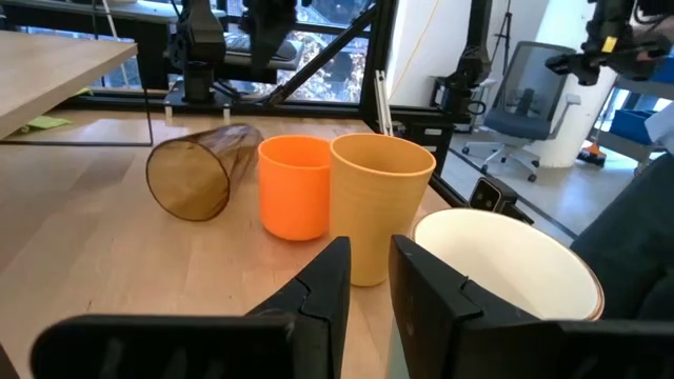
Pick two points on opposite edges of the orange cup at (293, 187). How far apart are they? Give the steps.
Actual size ~ 11.3 cm
Opposite edges: (293, 135), (293, 239)
Apparent size = 239 - 135 = 104 px
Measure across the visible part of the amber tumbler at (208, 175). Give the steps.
Actual size ~ 8.8 cm
Opposite edges: (198, 133), (218, 213)
Apparent size = sqrt((218 - 198)**2 + (213 - 133)**2) = 82 px
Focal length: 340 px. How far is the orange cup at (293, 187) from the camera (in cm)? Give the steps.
Distance = focal length * actual size / apparent size = 340 * 11.3 / 104 = 36.9 cm
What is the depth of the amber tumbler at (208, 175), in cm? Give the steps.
Distance = focal length * actual size / apparent size = 340 * 8.8 / 82 = 36.5 cm
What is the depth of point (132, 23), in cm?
78.6
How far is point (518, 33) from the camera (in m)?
3.063
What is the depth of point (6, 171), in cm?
41.0
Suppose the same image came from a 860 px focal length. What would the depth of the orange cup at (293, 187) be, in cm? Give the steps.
Distance = focal length * actual size / apparent size = 860 * 11.3 / 104 = 93.4 cm
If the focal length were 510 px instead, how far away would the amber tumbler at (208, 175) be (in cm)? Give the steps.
Distance = focal length * actual size / apparent size = 510 * 8.8 / 82 = 54.7 cm
